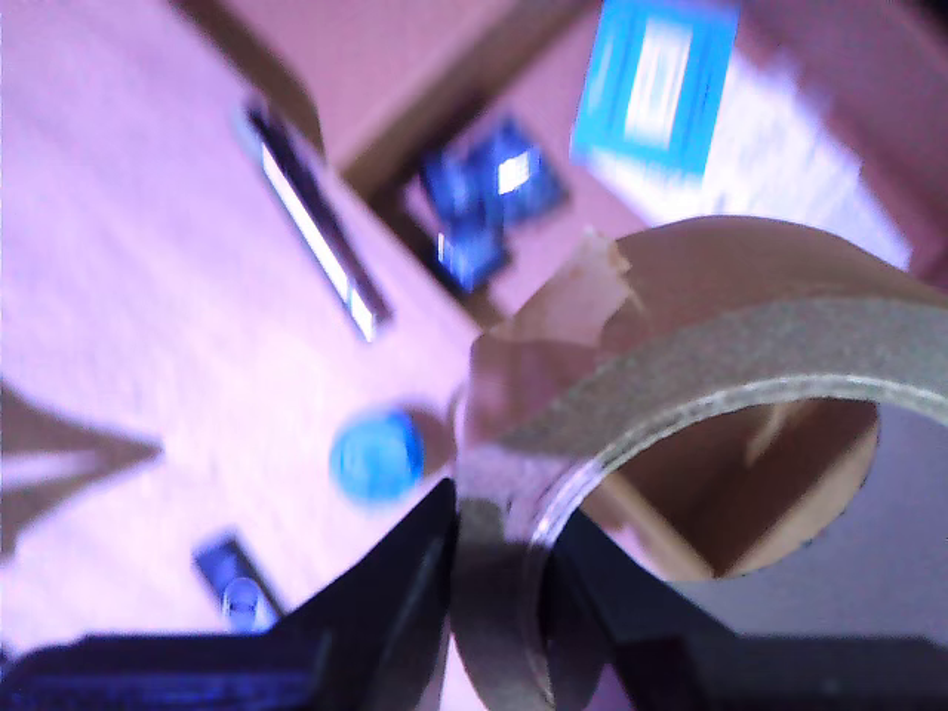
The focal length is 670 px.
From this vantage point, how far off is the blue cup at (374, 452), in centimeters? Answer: 26 cm.
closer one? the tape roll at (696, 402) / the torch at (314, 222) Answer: The tape roll.
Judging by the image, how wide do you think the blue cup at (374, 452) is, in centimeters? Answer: 4 cm.
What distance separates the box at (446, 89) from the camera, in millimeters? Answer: 267 mm.
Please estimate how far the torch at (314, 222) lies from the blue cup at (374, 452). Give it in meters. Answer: 0.11 m.
